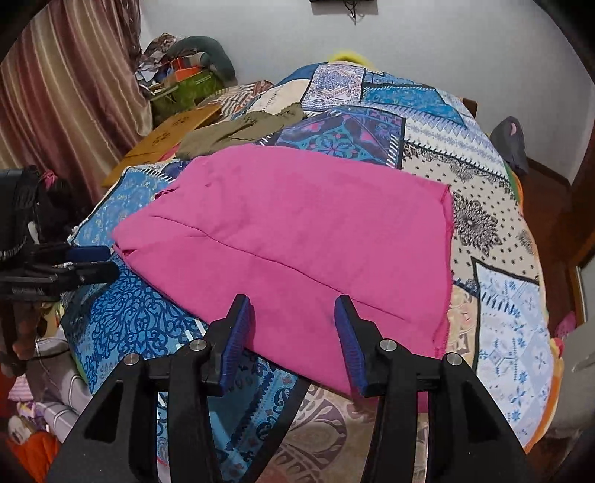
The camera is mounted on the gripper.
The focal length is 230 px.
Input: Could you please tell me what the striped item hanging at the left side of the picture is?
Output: It is a curtain.
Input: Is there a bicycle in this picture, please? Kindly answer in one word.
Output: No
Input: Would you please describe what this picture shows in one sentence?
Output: A wrist or hand-held camera view shows two black and blue gripper jaws in front of a piece of pink fabric spread out on a surface with a colourful patterned cover, with an olive cloth behind it and a curtain and assorted items in the background.
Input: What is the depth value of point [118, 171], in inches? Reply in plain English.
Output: Along the camera's viewing axis, point [118, 171] is 25.7 inches out.
